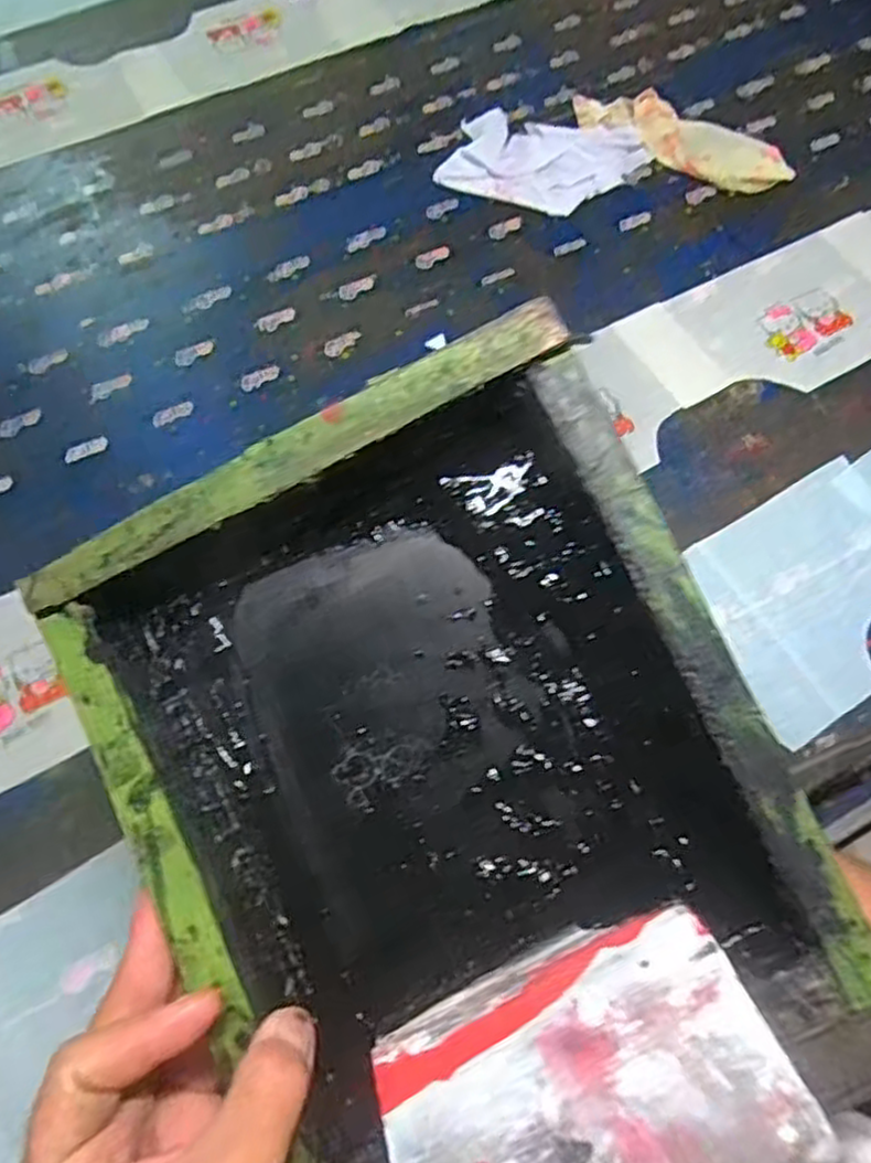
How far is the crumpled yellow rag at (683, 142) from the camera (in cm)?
75.0
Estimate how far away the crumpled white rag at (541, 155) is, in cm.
73.5
